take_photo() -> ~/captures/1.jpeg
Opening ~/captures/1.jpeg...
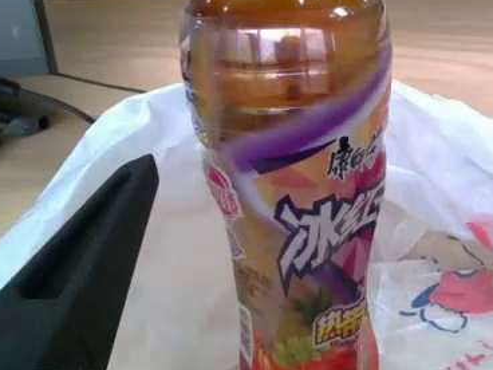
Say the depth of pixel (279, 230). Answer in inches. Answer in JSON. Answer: {"estimate_in": 5.2}
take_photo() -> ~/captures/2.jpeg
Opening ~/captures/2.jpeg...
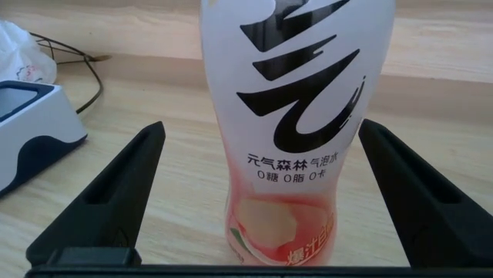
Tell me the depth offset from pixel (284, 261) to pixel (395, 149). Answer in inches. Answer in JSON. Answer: {"estimate_in": -1.1}
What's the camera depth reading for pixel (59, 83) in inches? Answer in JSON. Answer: {"estimate_in": 19.1}
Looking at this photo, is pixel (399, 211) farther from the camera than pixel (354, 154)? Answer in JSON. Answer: {"estimate": false}
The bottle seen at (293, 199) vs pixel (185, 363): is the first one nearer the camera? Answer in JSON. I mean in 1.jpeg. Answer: {"estimate": true}
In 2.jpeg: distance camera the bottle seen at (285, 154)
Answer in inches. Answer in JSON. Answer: {"estimate_in": 3.6}
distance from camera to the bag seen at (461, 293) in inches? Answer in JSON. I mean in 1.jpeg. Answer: {"estimate_in": 10.2}
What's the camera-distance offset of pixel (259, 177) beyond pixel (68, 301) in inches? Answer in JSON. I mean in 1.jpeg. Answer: {"estimate_in": 1.7}
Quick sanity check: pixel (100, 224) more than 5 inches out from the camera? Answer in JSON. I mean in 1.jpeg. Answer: {"estimate": false}
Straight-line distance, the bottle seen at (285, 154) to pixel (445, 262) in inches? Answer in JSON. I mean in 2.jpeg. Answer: {"estimate_in": 2.1}
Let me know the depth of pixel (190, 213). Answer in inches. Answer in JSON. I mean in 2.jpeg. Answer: {"estimate_in": 8.6}
